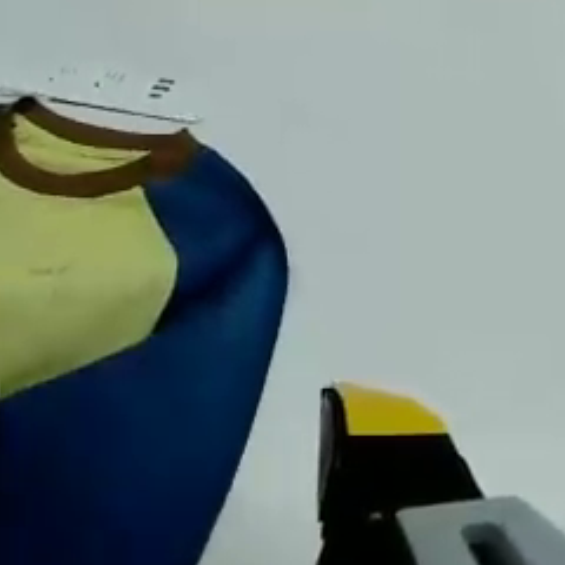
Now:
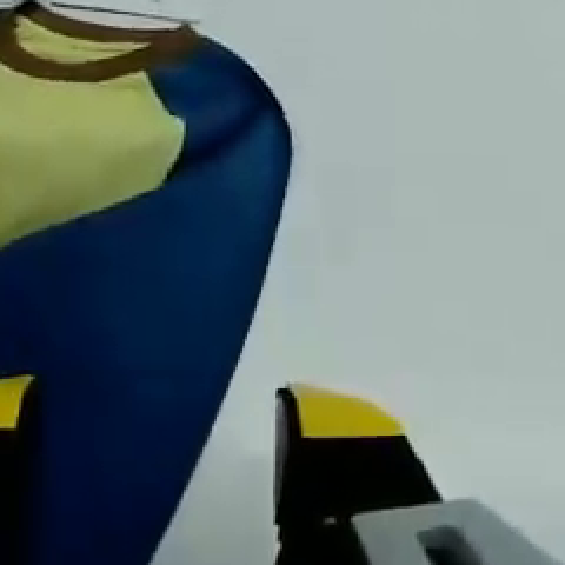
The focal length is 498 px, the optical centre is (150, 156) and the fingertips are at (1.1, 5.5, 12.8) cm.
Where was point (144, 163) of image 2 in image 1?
[137, 305]
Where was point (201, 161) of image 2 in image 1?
[196, 300]
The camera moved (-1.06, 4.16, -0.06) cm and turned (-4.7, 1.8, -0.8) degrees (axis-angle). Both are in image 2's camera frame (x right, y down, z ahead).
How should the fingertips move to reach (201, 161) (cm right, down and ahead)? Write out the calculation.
In image 1: (196, 300)
Lens distortion: small
Corrected for the turn = (196, 300) rotated by (4.7, -1.8, 0.8) degrees = (178, 257)
Disparity in y = 257 - 161 = 96 px
Pixels from centre = 257 - 156 = 101 px
Depth = (focal length * move down - pixels from centre * move ahead) / disparity = (498 * 4.16 - 101 * (-0.06)) / 96 = (2071.68 - (-6.06)) / 96 = 2077.74 / 96 = 21.6 cm
Right of the camera = (x - centre x) * depth / focal length = (201 - 150) * 21.6 / 498 = 2.2 cm
Down from the camera = (y - centre y) * depth / focal length = (161 - 156) * 21.6 / 498 = 0.2 cm
Offset = (right, down, depth) - fingertips = (2.2, 0.2, 21.6) - (1.1, 5.5, 12.8) = (1.1, -5.3, 8.8) cm
Between the fingers? no
